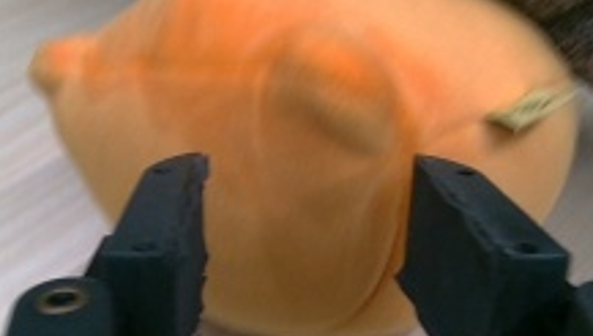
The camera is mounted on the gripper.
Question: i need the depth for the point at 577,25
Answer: 0.167 m

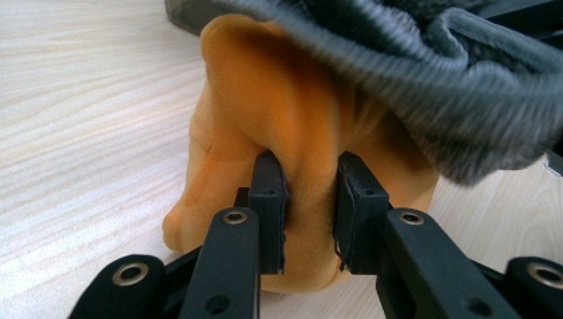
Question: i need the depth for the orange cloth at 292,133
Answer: 0.089 m

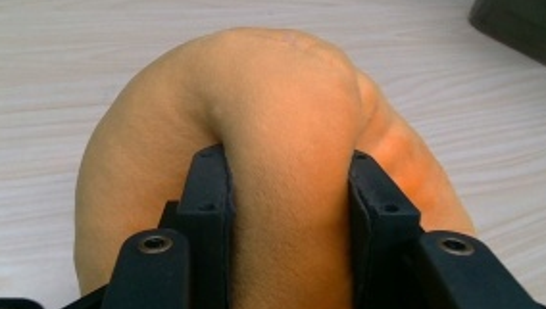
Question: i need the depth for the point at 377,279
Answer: 0.080 m

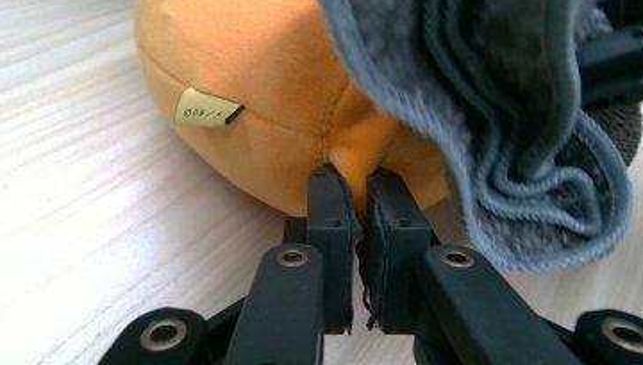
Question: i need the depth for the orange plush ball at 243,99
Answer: 0.107 m

